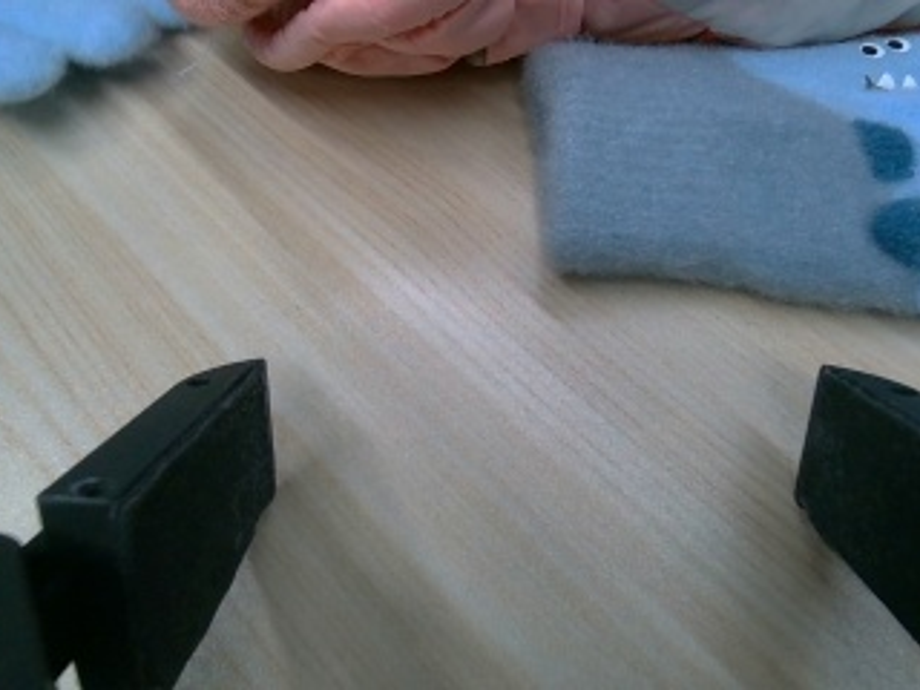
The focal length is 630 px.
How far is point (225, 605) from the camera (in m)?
0.092
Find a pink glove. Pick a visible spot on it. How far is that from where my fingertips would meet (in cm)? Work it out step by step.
Where the fingertips would meet: pixel (522, 381), depth ≈ 11.2 cm
Pink glove: pixel (366, 35), depth ≈ 10.6 cm
Ahead = object depth − fingertip depth = 10.6 − 11.2 = -0.6 cm
Right of the fingertips ≈ -2.7 cm
Down from the fingertips ≈ -5.9 cm
Distance = √(ahead² + right² + down²) = √((-0.6)² + (-2.7)² + (-5.9)²) = 6.5 cm
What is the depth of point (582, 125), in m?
0.114
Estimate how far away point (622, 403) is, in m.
0.107
